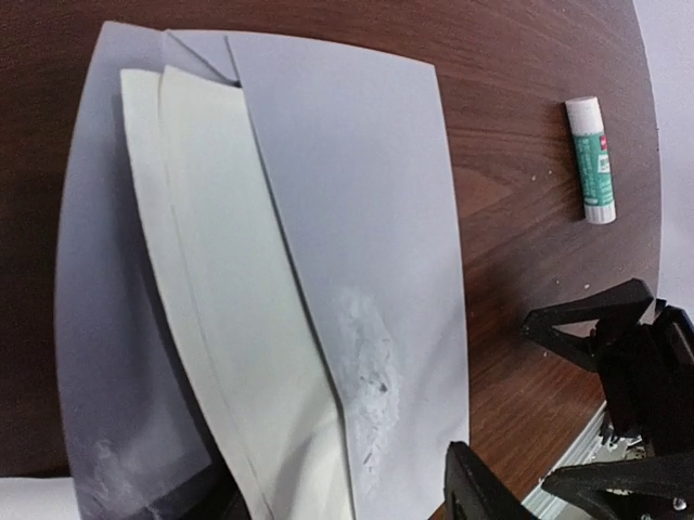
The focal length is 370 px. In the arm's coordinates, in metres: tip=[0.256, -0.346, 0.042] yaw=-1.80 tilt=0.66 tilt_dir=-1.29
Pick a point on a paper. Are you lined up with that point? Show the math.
Paper: at (256, 371)
Where the gripper would land if lowered straight down: (309, 415)
Offset right in the image ≈ -0.018 m
Offset up in the image ≈ 0.021 m
Image right, in the arm's axes = (cos(yaw), sin(yaw)) = (cos(-1.80), sin(-1.80)) = (-0.227, -0.974)
Image up, in the arm's axes = (-sin(yaw), cos(yaw)) = (0.974, -0.227)
Move = offset right × image right + offset up × image up = -0.018 × (-0.227, -0.974) + 0.021 × (0.974, -0.227) = (0.025, 0.013) m
Target = tip + move = (0.256, -0.346) + (0.025, 0.013) = (0.281, -0.333) m
Length of the move = √(0.025² + 0.013²) = 0.028 m
Lined up (within 0.02 m)? 0.028 ≥ 0.02, so no
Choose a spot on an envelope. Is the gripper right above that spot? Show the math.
Envelope: at (348, 118)
Where the gripper would land if lowered straight down: (309, 415)
Offset right in the image ≈ 0.016 m
Offset up in the image ≈ 0.101 m
Image right, in the arm's axes = (cos(yaw), sin(yaw)) = (cos(-1.80), sin(-1.80)) = (-0.227, -0.974)
Image up, in the arm's axes = (-sin(yaw), cos(yaw)) = (0.974, -0.227)
Move = offset right × image right + offset up × image up = 0.016 × (-0.227, -0.974) + 0.101 × (0.974, -0.227) = (0.095, -0.039) m
Target = tip + move = (0.256, -0.346) + (0.095, -0.039) = (0.351, -0.385) m
Length of the move = √(0.095² + (-0.039)²) = 0.103 m
Lined up (within 0.02 m)? 0.103 ≥ 0.02, so no
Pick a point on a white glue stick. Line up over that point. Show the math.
White glue stick: at (581, 108)
Where the gripper would land if lowered straight down: (309, 415)
Offset right in the image ≈ 0.184 m
Offset up in the image ≈ 0.147 m
Image right, in the arm's axes = (cos(yaw), sin(yaw)) = (cos(-1.80), sin(-1.80)) = (-0.227, -0.974)
Image up, in the arm's axes = (-sin(yaw), cos(yaw)) = (0.974, -0.227)
Move = offset right × image right + offset up × image up = 0.184 × (-0.227, -0.974) + 0.147 × (0.974, -0.227) = (0.101, -0.213) m
Target = tip + move = (0.256, -0.346) + (0.101, -0.213) = (0.357, -0.559) m
Length of the move = √(0.101² + (-0.213)²) = 0.236 m
Already lined up (within 0.02 m)? 0.236 ≥ 0.02, so no
